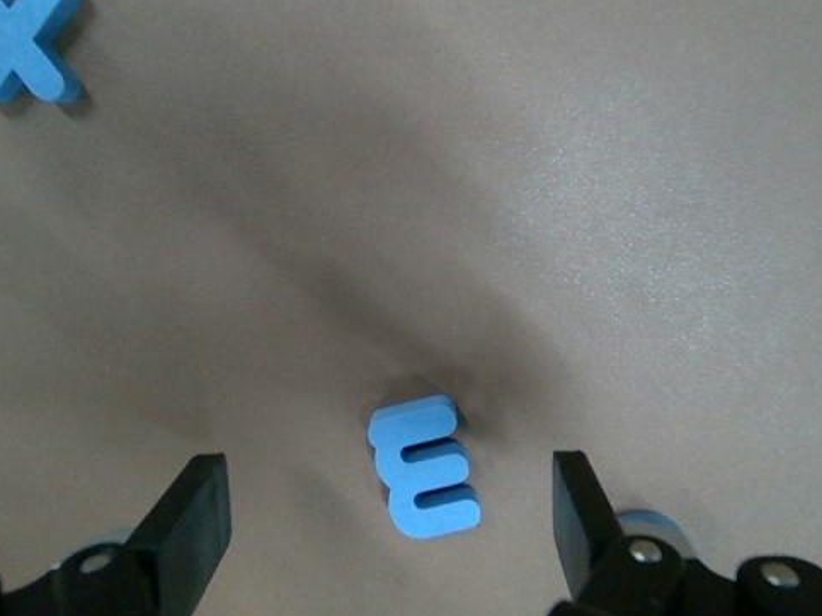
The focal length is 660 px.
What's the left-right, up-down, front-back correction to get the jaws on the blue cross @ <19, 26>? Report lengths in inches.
3.6 to the left, then 4.3 up, then 0.4 forward

